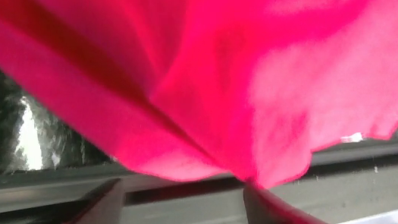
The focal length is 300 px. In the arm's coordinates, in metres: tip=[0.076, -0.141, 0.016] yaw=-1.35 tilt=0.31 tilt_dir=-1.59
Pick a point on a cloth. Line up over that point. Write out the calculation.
Cloth: at (231, 77)
Spot straight below the gripper: (178, 173)
Error right in the picture ~ 0.017 m
Error up in the picture ~ 0.064 m
Picture right, in the arm's axes = (cos(yaw), sin(yaw)) = (cos(-1.35), sin(-1.35)) = (0.219, -0.976)
Picture up, in the arm's axes = (-sin(yaw), cos(yaw)) = (0.976, 0.219)
Move = error right * picture right + error up * picture up = 0.017 * (0.219, -0.976) + 0.064 * (0.976, 0.219) = (0.066, -0.003) m
Goal = tip + move = (0.076, -0.141) + (0.066, -0.003) = (0.142, -0.144) m
Length of the move = sqrt(0.066**2 + (-0.003)**2) = 0.066 m
Lined up before the move (within 0.02 m)? 0.066 >= 0.02, so no
